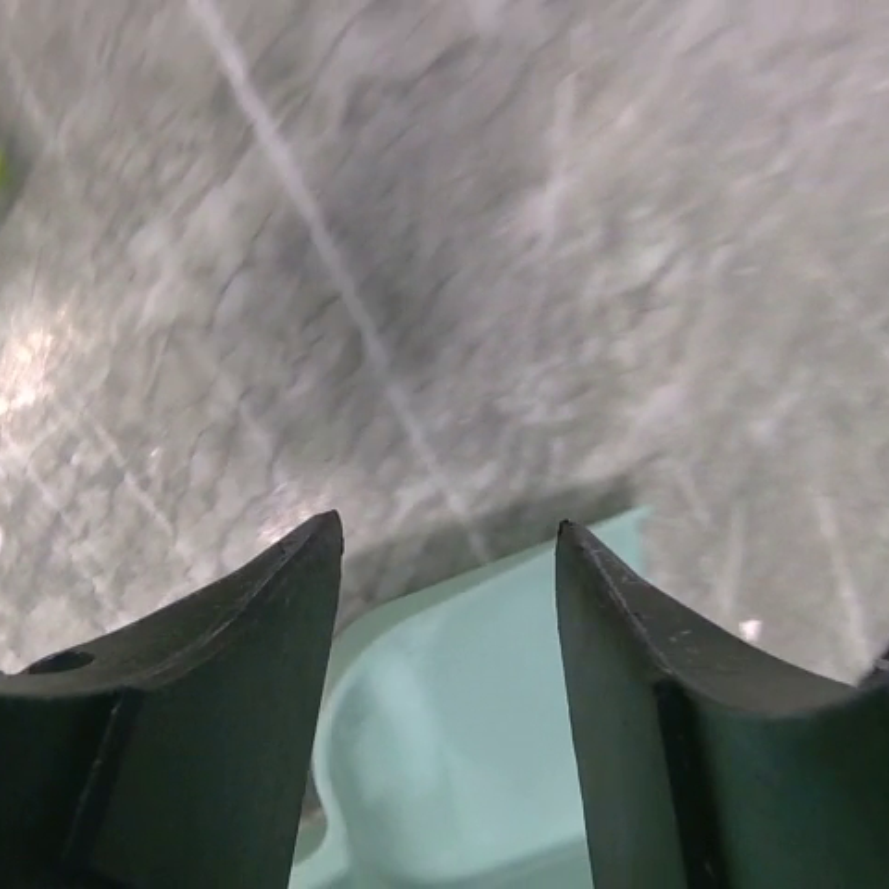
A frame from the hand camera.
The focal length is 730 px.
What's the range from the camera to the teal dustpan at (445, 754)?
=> about 24.9 cm
